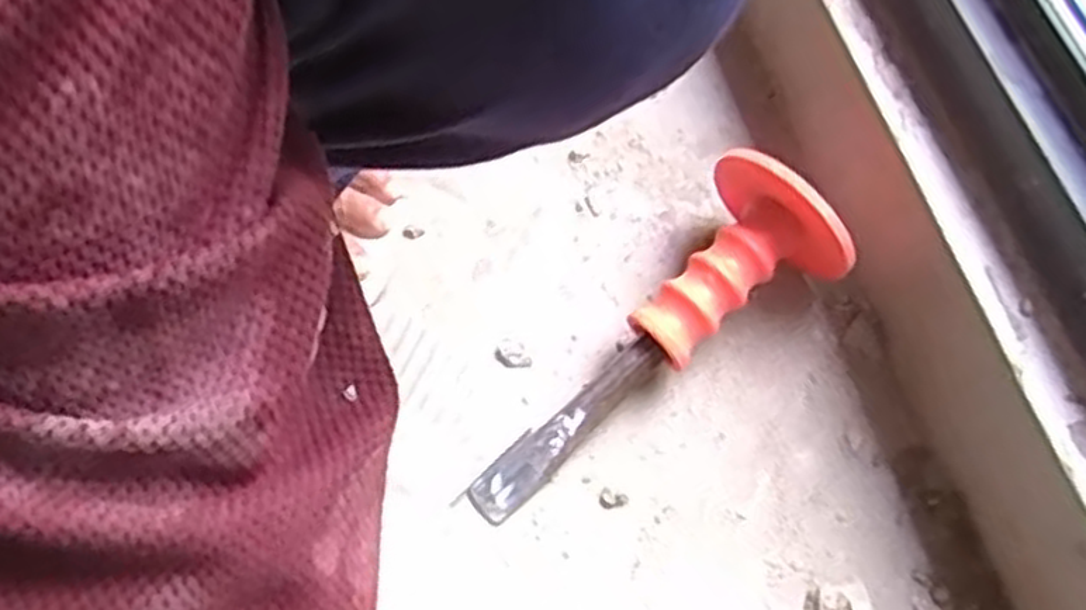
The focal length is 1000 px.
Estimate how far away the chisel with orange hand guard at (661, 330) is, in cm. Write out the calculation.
Endpoints: (465, 491), (842, 221)
Actual span ~ 21.3 cm
Span in the image = sqrt((842 - 465)**2 + (491 - 221)**2) = 464 px
Depth = focal length * actual span / span in the image = 1000 * 21.3 / 464 = 45.9 cm
